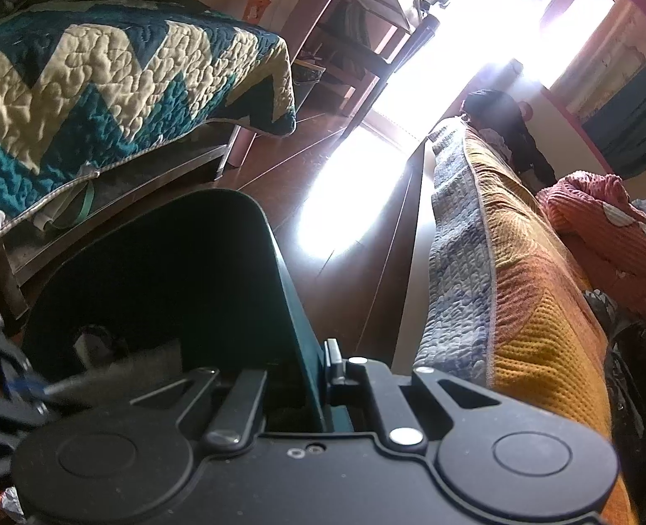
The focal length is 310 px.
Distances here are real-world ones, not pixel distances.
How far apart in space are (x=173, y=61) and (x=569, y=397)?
49.8 cm

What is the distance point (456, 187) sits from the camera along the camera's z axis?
1.807 feet

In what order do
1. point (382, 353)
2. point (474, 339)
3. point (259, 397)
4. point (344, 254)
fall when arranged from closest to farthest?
point (259, 397)
point (474, 339)
point (382, 353)
point (344, 254)

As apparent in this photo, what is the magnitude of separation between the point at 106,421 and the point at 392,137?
1.775 metres

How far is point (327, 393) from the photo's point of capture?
0.095 m

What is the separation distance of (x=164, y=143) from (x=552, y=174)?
147.0cm

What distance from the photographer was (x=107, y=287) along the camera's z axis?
0.672ft

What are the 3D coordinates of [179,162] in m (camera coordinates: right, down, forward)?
(-0.263, -0.187, 0.512)

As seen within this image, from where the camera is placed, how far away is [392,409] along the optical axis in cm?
6.4

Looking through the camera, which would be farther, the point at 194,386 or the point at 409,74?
the point at 409,74

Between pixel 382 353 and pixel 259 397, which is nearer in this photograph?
pixel 259 397

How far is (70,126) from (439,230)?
543 millimetres

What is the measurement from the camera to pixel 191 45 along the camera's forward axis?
295 millimetres

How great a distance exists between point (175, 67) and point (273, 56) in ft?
0.867

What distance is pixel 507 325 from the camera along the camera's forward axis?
0.220 meters

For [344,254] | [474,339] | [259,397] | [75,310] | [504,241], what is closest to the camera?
[259,397]

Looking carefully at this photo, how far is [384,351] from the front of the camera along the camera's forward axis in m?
0.607

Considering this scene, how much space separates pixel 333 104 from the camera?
155.3 centimetres

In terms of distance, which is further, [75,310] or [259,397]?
[75,310]

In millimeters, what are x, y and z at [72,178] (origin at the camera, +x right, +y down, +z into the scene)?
(-286, -100, 260)

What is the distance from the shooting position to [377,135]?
5.212ft

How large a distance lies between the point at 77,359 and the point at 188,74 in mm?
359

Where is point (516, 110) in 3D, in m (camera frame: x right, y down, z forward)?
(0.897, -0.713, 1.107)
